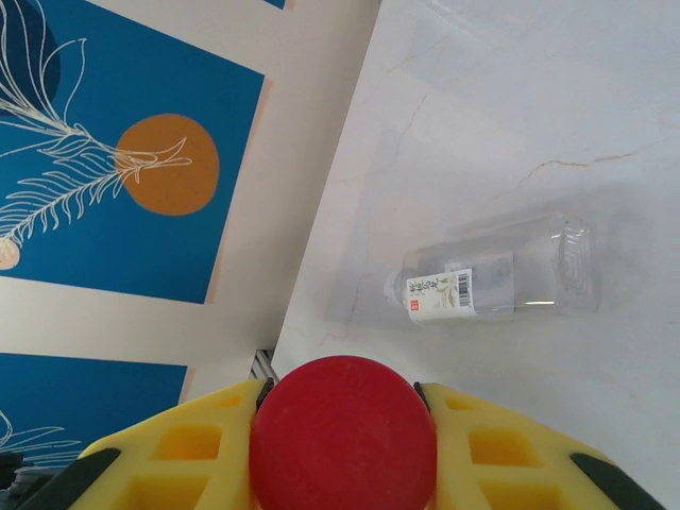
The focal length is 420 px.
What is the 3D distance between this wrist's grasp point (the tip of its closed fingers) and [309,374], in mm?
23

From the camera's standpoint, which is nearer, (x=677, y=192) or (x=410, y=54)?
(x=677, y=192)

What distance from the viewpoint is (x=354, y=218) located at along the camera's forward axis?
1.957 feet

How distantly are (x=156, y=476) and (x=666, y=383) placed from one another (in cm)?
29.0

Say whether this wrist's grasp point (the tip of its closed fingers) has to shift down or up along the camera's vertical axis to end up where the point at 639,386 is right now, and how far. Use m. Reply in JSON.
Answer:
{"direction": "down", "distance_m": 0.047}

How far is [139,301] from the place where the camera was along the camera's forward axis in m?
0.695

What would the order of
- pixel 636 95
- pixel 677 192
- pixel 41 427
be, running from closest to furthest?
1. pixel 677 192
2. pixel 636 95
3. pixel 41 427

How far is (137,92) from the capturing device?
24.28 inches

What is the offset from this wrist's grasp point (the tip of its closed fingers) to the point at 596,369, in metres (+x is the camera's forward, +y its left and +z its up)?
(0.184, -0.172, -0.043)

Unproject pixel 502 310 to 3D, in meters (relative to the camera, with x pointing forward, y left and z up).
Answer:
(0.352, -0.139, -0.047)

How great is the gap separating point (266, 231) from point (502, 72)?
47.7 centimetres

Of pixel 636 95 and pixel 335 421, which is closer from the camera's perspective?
pixel 335 421

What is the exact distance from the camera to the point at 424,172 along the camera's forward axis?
47.8 cm

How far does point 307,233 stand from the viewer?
2.605 feet

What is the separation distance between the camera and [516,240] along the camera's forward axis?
0.353m

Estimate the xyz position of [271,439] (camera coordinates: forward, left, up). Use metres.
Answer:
(0.067, 0.011, -0.030)

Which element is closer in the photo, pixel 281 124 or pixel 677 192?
pixel 677 192

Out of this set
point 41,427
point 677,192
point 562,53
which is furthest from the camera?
point 41,427

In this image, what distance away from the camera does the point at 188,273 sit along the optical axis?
71.8 cm

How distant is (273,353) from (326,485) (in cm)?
78.8

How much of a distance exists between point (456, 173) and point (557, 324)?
189 mm

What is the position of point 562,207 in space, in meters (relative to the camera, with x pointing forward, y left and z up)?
(0.322, -0.175, 0.037)

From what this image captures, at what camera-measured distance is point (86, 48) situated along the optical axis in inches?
22.69

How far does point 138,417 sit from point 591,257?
0.764m

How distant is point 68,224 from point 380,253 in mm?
470

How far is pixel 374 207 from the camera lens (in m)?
0.557

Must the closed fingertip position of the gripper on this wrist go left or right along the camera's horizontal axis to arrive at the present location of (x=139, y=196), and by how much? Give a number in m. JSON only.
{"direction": "left", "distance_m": 0.313}
